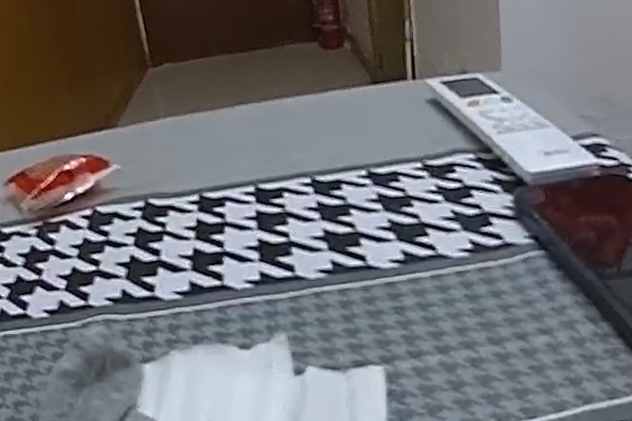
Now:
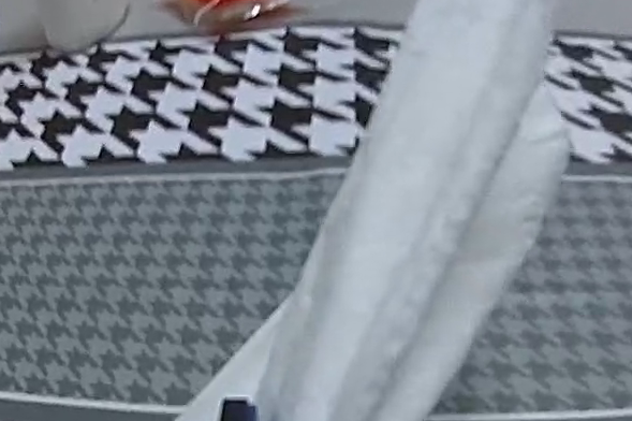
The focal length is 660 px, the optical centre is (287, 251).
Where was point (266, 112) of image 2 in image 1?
[64, 278]
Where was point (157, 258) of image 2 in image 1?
out of view
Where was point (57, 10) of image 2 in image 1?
out of view
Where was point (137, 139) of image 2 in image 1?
out of view
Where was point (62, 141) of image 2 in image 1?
out of view
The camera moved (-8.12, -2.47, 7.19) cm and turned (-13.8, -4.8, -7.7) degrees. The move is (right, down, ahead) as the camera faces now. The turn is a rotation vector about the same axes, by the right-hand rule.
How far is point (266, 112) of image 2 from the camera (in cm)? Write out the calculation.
Same point in image 1: (64, 278)
Lens distortion: too large to triangulate
Estimated depth ~ 28.3 cm
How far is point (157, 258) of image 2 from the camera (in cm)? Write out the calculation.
Same point in image 1: out of view, so can't triangulate
Estimated depth ~ 22.1 cm
